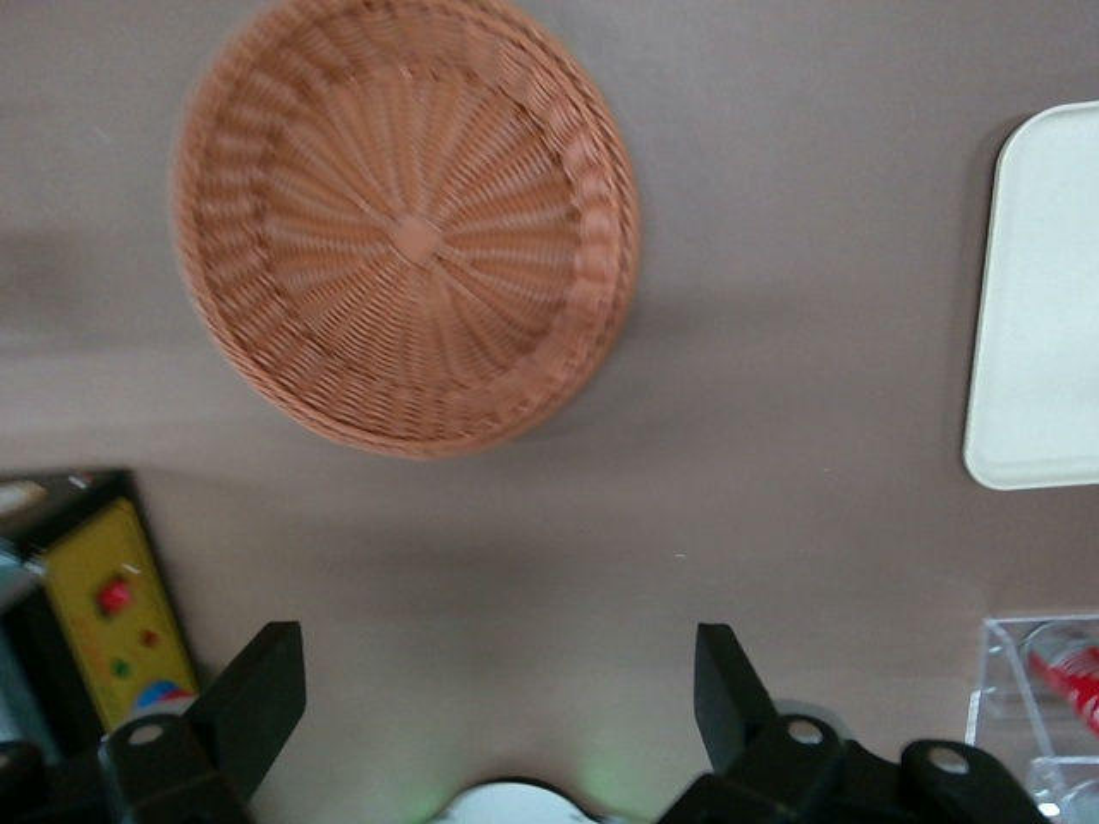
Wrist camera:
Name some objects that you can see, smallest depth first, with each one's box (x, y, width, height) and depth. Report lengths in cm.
1. round wicker basket: [173, 0, 466, 457]; 46.4 cm
2. yellow and black box: [0, 470, 197, 289]; 48.8 cm
3. white plastic tray: [965, 101, 134, 388]; 48.9 cm
4. clear plastic container: [967, 615, 132, 209]; 58.4 cm

